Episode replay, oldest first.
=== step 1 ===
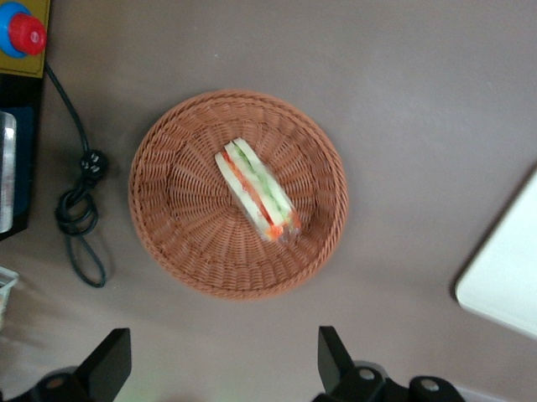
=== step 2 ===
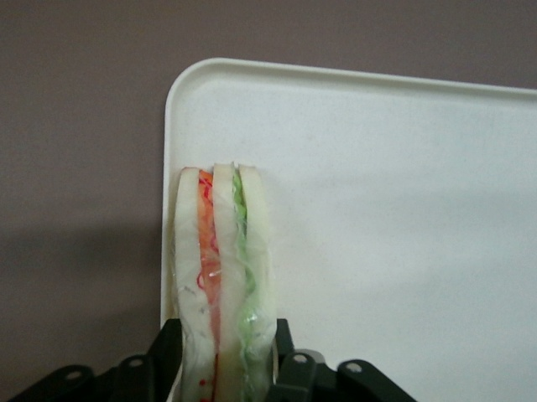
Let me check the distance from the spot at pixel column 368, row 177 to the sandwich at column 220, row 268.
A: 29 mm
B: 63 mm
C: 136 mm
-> C
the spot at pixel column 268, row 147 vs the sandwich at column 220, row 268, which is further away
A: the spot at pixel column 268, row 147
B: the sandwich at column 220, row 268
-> A
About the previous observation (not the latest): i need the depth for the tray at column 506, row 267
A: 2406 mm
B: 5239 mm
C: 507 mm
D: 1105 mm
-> C
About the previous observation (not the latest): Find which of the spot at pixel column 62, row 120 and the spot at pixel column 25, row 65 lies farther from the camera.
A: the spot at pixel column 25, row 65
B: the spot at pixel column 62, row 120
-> B
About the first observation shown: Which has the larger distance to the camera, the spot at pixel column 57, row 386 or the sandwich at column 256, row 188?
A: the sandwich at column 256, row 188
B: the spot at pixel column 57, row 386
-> A
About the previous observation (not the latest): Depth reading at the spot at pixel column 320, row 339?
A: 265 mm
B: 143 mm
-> B
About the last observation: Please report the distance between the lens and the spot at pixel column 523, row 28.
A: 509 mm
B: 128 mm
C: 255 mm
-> C
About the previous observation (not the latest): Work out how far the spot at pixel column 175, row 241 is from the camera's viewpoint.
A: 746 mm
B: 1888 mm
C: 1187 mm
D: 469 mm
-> D
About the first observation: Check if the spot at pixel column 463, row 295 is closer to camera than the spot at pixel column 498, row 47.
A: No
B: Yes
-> A
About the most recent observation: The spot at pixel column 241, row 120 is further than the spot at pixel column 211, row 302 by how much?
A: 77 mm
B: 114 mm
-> A
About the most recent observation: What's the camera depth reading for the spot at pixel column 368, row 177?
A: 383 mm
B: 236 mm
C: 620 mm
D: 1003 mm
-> B
